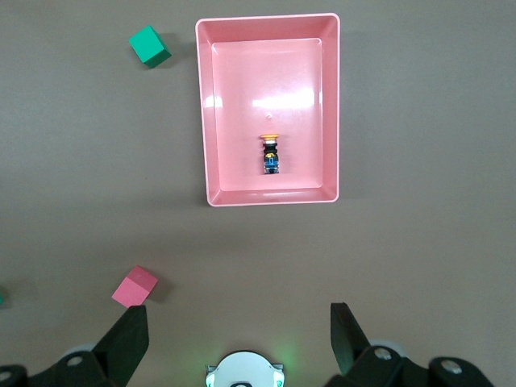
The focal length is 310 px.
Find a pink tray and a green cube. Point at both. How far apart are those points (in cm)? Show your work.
Pink tray: at (269, 68), depth ≈ 61.5 cm
Green cube: at (149, 47), depth ≈ 56.6 cm
Difference in the image plane ≈ 22.2 cm
Depth difference = 61.5 - 56.6 = 4.9 cm
Straight-line distance = √(difference in the image plane² + depth difference²) = √(22.2² + 4.9²) = 22.7 cm
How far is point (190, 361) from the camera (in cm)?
75.1
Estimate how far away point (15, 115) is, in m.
0.634
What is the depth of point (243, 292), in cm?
71.2
